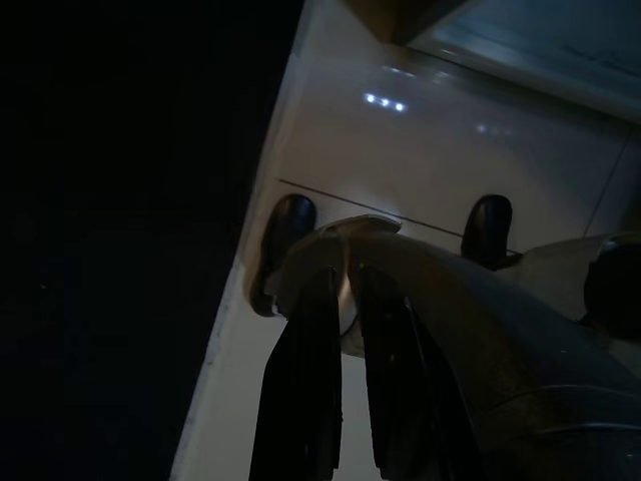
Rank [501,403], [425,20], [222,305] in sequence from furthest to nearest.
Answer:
[222,305] → [425,20] → [501,403]

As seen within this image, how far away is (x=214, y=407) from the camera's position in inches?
26.11

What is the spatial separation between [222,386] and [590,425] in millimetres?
624

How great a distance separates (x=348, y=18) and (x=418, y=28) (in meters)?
0.12

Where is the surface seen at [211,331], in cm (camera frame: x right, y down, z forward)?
(-17.4, 14.2, 63.5)

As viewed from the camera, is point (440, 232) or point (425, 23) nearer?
point (425, 23)

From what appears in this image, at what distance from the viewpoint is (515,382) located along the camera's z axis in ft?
0.39

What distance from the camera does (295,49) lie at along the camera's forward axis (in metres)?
0.56

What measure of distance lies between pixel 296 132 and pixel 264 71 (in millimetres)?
92

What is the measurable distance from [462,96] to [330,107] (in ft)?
0.66

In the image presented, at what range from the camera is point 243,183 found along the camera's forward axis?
594mm

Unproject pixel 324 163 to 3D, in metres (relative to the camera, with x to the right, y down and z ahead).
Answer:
(0.000, -0.112, 0.608)

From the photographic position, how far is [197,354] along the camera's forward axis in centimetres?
63.9

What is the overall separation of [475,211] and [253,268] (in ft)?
1.18

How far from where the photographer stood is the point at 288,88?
0.57 meters

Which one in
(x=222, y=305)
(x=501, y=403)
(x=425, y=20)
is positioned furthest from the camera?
(x=222, y=305)

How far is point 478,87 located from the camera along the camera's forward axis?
2.002 ft

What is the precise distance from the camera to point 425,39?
0.52 metres

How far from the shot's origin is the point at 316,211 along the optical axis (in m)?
0.62

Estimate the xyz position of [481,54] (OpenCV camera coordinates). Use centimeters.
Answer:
(19.9, -23.4, 51.6)
